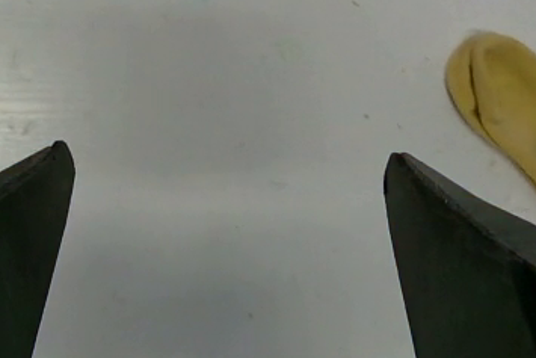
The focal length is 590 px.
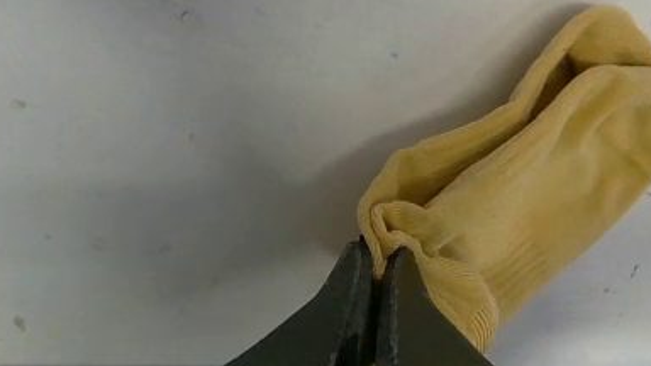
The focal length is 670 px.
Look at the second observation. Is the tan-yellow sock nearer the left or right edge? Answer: right
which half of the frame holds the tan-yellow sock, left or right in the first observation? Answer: right
